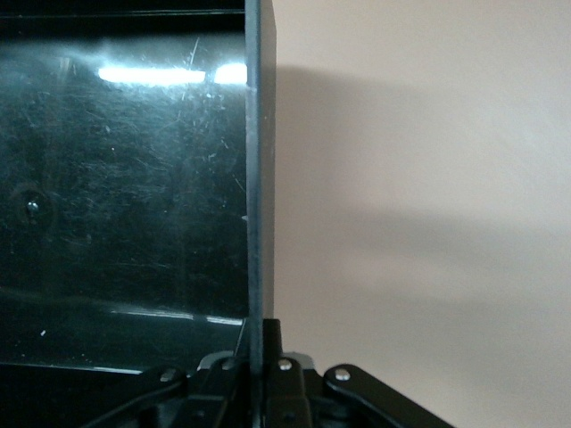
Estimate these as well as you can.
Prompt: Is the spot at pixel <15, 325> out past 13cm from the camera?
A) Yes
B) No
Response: A

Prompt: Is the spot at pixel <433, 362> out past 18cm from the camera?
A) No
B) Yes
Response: B

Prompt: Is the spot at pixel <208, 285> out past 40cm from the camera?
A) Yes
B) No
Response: B

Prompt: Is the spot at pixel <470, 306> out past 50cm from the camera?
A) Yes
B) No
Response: B

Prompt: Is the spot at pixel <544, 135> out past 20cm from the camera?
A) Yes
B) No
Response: A

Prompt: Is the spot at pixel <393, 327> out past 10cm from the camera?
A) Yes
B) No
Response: A

